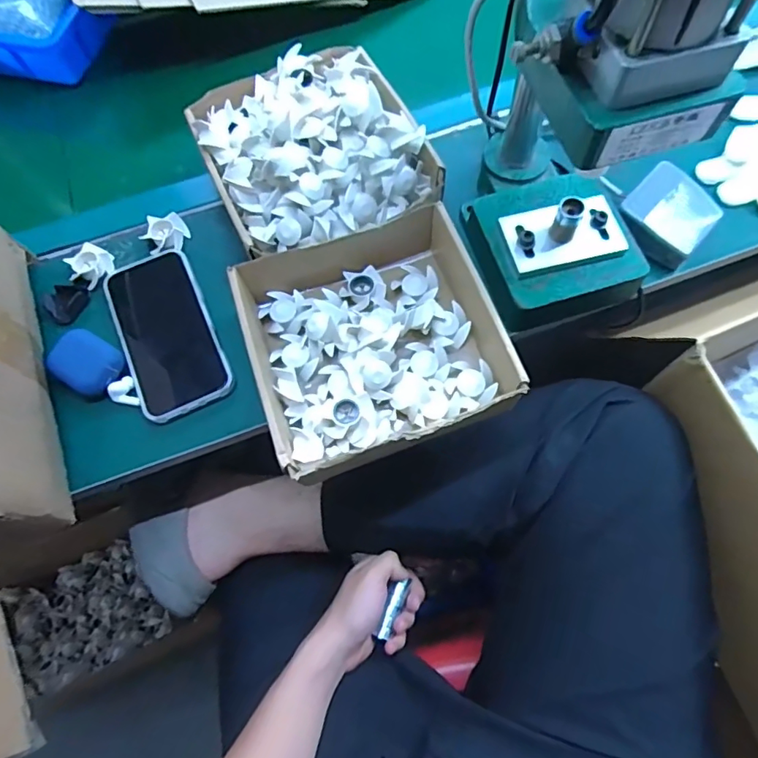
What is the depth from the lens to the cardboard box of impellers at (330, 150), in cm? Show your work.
Opposite edges: (218, 195), (407, 108)
Real size across the line of sight ≈ 20.4 cm
Apparent size = √((407 - 218)² + (195 - 108)²) = 208 px
Focal length ≈ 520 px
Distance from the camera = focal length · real size / apparent size = 520 · 20.4 / 208 = 51.0 cm
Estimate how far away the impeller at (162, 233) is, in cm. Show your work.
Opposite edges: (139, 237), (191, 237)
Real size across the line of sight ≈ 5.3 cm
Apparent size = 191 - 139 = 52 px
Distance from the camera = focal length · real size / apparent size = 520 · 5.3 / 52 = 53.0 cm
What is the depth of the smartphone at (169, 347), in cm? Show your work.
Opposite edges: (136, 262), (195, 411)
Real size across the line of sight ≈ 14.9 cm
Apparent size = √((195 - 136)² + (411 - 262)²) = 160 px
Distance from the camera = focal length · real size / apparent size = 520 · 14.9 / 160 = 48.4 cm
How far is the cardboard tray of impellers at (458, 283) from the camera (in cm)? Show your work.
Opposite edges: (254, 380), (492, 301)
Real size across the line of sight ≈ 21.6 cm
Apparent size = √((492 - 254)² + (380 - 301)²) = 251 px
Distance from the camera = focal length · real size / apparent size = 520 · 21.6 / 251 = 44.7 cm
